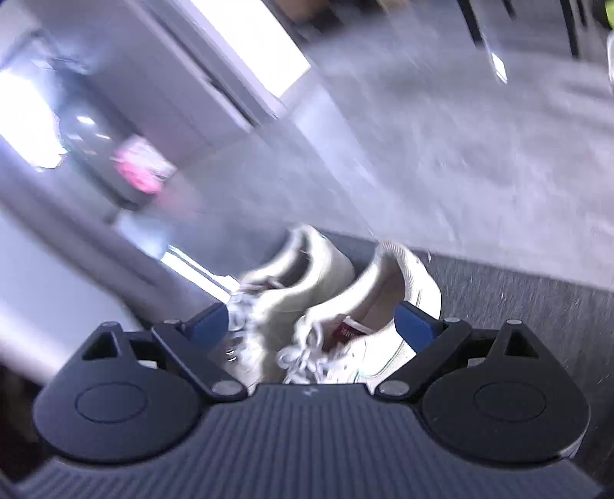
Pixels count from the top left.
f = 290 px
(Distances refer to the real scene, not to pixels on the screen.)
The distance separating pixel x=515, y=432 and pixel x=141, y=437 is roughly 0.075 m.
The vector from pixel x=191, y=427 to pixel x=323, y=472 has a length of 0.027 m.
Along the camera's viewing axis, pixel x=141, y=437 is 0.040 m out.
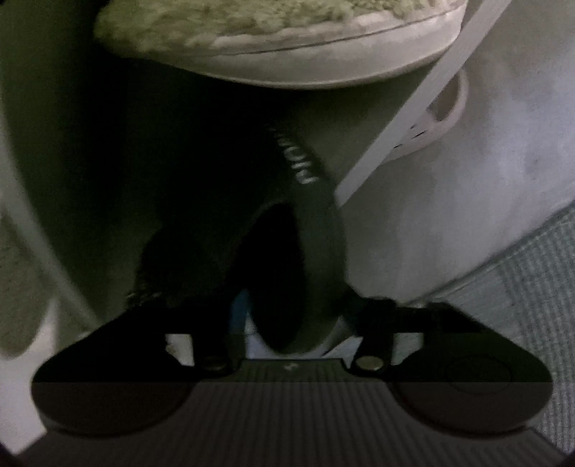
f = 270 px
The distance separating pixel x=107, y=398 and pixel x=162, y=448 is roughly 0.020 m.
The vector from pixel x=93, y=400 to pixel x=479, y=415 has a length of 0.084 m.
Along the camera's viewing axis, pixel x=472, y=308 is 0.259 m out.
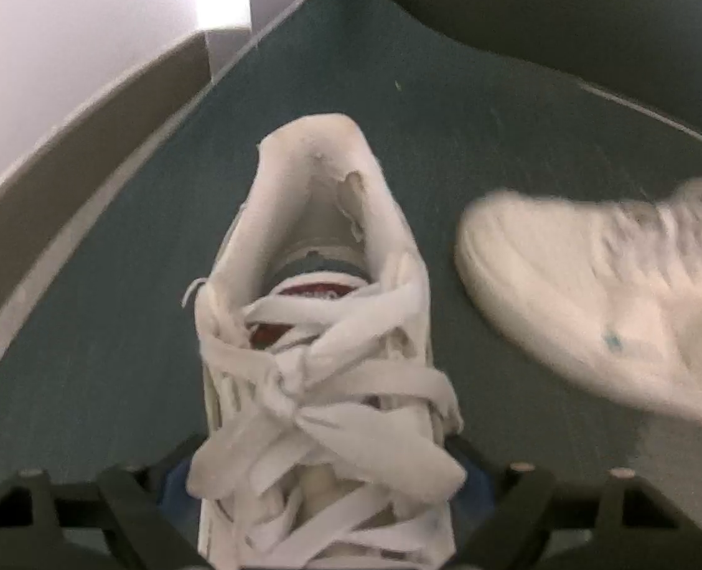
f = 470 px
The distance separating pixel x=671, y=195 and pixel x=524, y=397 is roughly 0.313 m.
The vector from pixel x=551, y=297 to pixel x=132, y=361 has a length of 0.232 m.
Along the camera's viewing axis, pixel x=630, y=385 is 0.224 m out.
